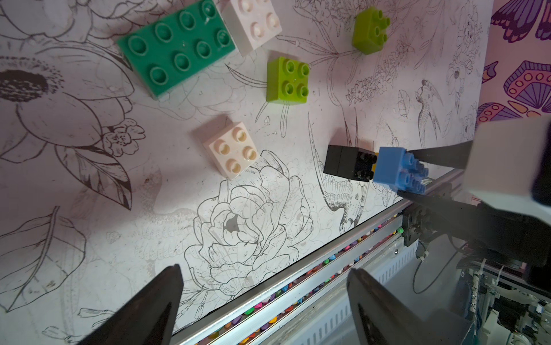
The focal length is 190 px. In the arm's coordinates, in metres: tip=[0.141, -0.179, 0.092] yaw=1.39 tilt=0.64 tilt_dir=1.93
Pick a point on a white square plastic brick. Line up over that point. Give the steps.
White square plastic brick: at (231, 151)
Going straight down, the gripper lands at: (214, 218)
Gap right in the picture ≈ 0.007 m
Gap up in the picture ≈ 0.055 m
Picture right, in the arm's axes = (cos(yaw), sin(yaw)) = (cos(1.39), sin(1.39)) = (0.180, 0.984)
Picture up, in the arm's axes = (-sin(yaw), cos(yaw)) = (-0.984, 0.180)
Move = gap right * picture right + gap up * picture up = 0.007 * (0.180, 0.984) + 0.055 * (-0.984, 0.180) = (-0.053, 0.017) m
New position = tip + move = (0.141, -0.179) + (-0.053, 0.017) = (0.088, -0.162) m
Length of the move = sqrt((-0.053)^2 + 0.017^2) = 0.056 m
Lined up to begin with (within 0.02 m)? 0.056 >= 0.02, so no
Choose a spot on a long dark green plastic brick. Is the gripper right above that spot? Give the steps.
Long dark green plastic brick: at (176, 51)
Going straight down, the gripper lands at: (214, 218)
Gap right in the picture ≈ -0.025 m
Gap up in the picture ≈ 0.113 m
Picture right, in the arm's axes = (cos(yaw), sin(yaw)) = (cos(1.39), sin(1.39)) = (0.180, 0.984)
Picture up, in the arm's axes = (-sin(yaw), cos(yaw)) = (-0.984, 0.180)
Move = gap right * picture right + gap up * picture up = -0.025 * (0.180, 0.984) + 0.113 * (-0.984, 0.180) = (-0.116, -0.004) m
New position = tip + move = (0.141, -0.179) + (-0.116, -0.004) = (0.025, -0.183) m
Length of the move = sqrt((-0.116)^2 + (-0.004)^2) = 0.116 m
Lined up (within 0.02 m)? 0.116 >= 0.02, so no
